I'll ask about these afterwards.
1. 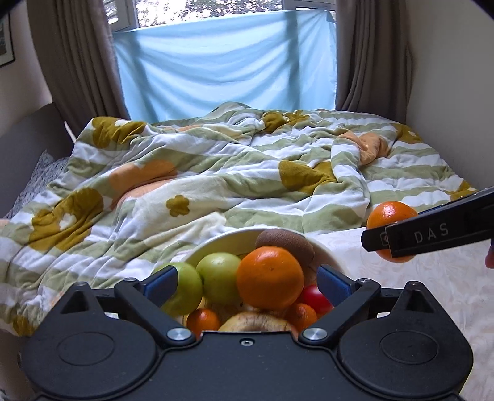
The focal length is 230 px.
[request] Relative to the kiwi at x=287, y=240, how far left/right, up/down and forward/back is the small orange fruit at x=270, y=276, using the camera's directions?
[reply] left: 0.9 inches, then down: 0.9 inches, then back: 2.0 inches
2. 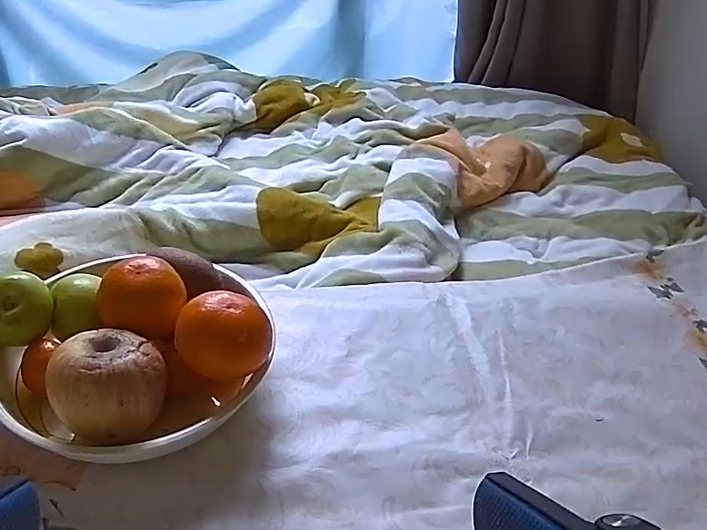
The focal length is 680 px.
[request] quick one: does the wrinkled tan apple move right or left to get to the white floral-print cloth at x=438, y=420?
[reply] right
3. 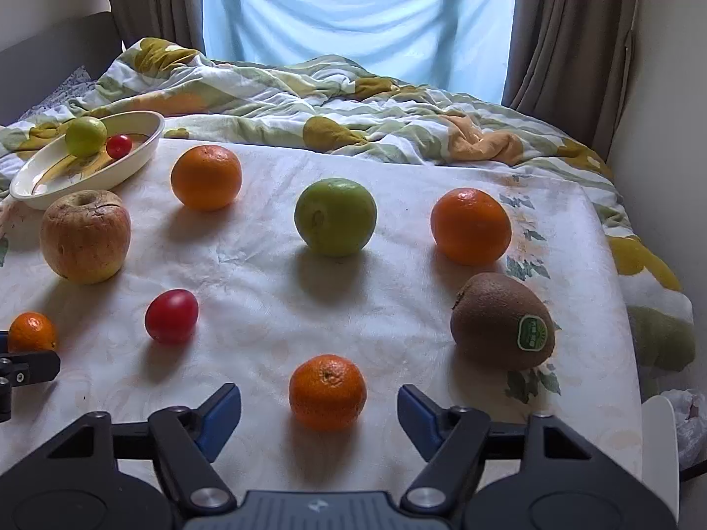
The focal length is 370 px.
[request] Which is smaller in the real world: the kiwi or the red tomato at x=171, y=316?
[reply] the red tomato
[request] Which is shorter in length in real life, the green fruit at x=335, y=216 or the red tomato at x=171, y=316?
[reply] the red tomato
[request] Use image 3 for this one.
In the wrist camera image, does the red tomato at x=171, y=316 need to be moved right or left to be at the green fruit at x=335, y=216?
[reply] right
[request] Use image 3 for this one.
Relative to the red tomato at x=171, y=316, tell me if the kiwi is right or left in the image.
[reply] right
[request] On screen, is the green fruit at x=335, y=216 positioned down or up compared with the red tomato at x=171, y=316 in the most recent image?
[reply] up
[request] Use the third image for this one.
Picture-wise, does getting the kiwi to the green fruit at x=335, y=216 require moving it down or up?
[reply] up
